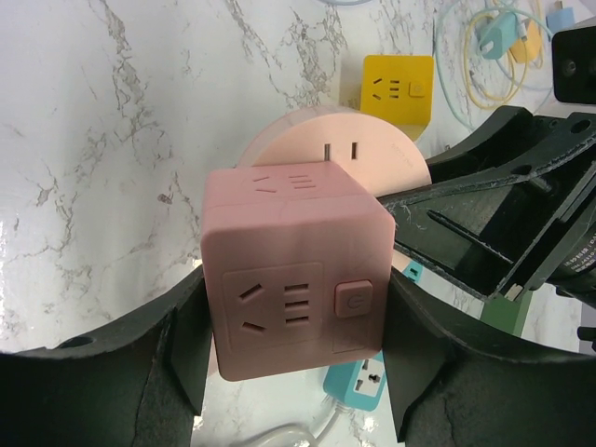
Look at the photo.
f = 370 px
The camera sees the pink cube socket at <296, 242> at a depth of 11cm.
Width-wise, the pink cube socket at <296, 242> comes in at 6cm.
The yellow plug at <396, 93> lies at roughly 31cm from the camera.
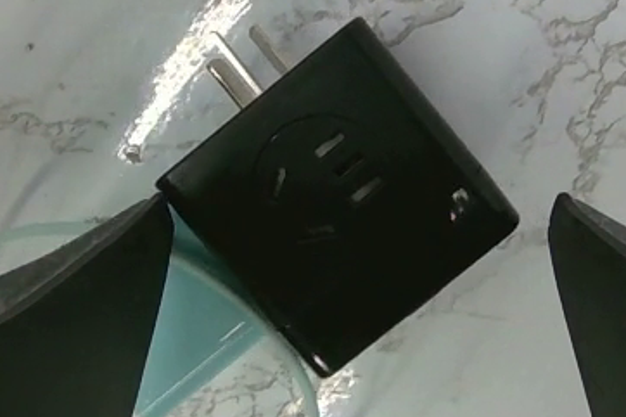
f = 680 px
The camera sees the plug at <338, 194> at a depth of 15cm.
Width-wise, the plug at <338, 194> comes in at 6cm.
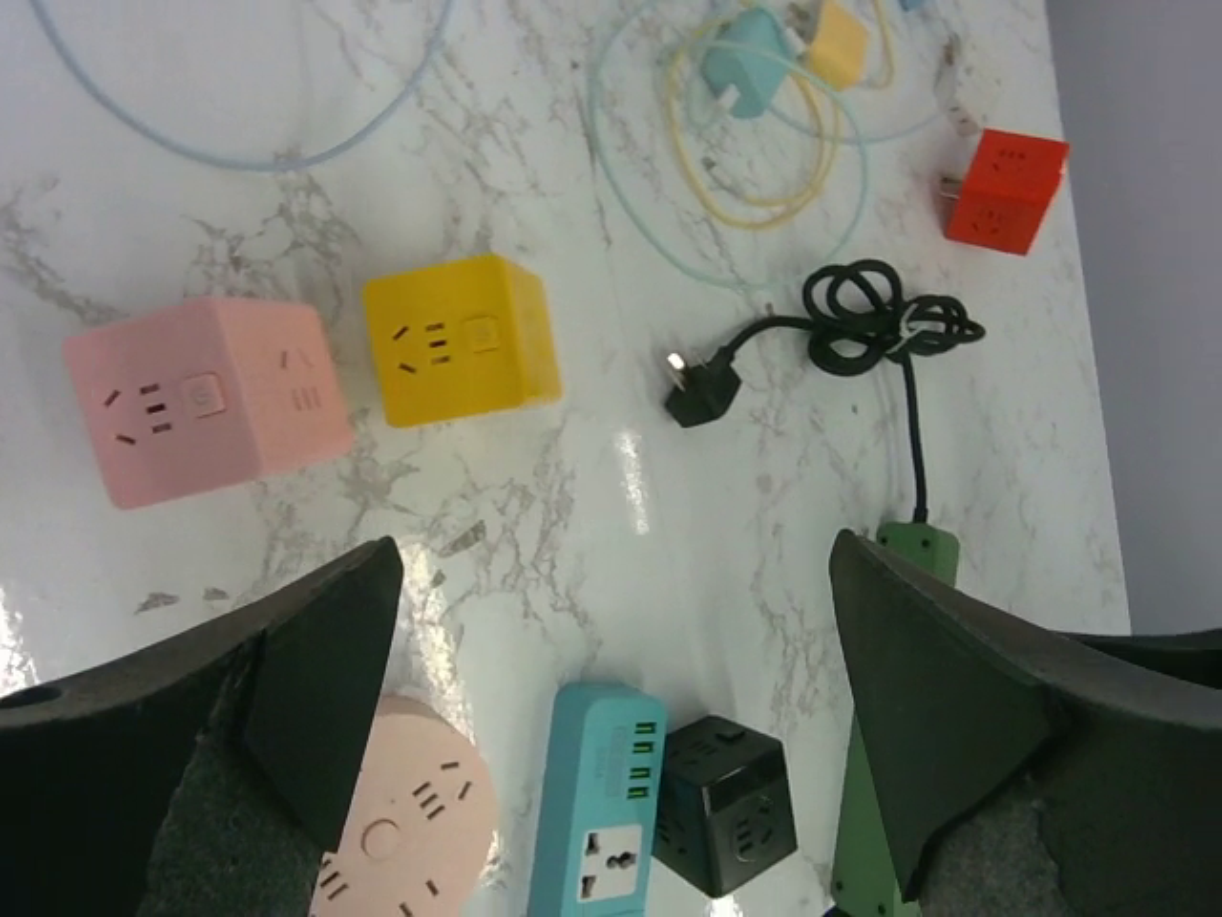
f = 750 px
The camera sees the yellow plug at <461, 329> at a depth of 28cm.
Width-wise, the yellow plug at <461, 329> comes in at 7cm.
